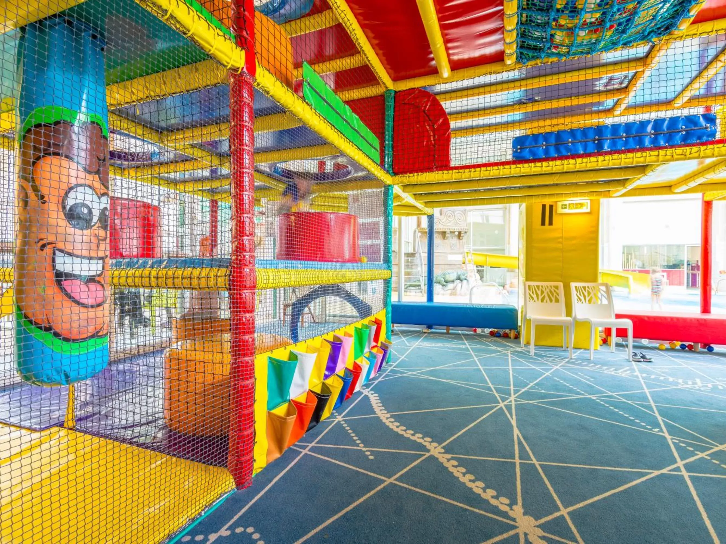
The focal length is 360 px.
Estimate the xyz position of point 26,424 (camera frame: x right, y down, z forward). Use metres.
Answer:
(-2.17, 0.98, 2.29)

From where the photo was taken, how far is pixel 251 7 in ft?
5.30

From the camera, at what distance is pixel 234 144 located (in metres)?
1.58

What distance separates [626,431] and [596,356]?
2.52 m

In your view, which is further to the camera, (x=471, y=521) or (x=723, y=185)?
(x=723, y=185)

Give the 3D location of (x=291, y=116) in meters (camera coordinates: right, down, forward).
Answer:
(-0.44, -0.95, 2.17)

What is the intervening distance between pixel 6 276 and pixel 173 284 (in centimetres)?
128

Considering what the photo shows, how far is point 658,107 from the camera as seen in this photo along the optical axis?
4.19m

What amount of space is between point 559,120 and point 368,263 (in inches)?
135

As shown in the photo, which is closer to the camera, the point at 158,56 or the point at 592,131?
the point at 158,56

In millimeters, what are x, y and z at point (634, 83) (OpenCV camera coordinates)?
(2762, -1926, 3620)

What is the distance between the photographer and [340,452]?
2104 millimetres

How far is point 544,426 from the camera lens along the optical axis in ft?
8.10

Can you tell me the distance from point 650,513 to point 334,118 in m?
2.71

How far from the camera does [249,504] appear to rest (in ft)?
5.33

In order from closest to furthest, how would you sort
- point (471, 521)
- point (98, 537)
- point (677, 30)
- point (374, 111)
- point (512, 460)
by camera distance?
point (98, 537) < point (471, 521) < point (512, 460) < point (677, 30) < point (374, 111)

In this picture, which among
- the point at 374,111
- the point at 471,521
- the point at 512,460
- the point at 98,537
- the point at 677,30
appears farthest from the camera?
the point at 374,111

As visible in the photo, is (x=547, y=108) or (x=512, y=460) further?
(x=547, y=108)

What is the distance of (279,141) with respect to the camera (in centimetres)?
287

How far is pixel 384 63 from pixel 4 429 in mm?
4013

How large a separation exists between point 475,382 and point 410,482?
1.86 metres

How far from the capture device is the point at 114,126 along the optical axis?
8.09 ft

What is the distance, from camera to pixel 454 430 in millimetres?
2401
